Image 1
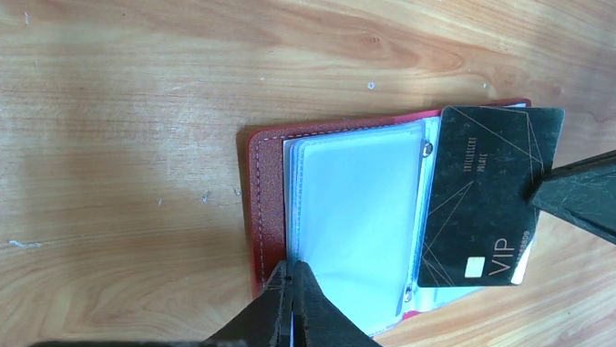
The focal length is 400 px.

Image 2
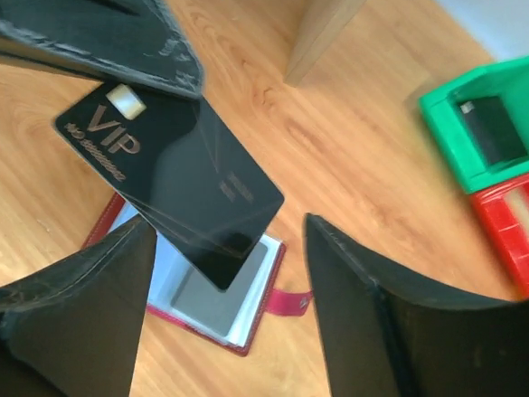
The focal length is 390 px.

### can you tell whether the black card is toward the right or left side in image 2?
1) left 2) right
1

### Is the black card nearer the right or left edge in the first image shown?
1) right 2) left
1

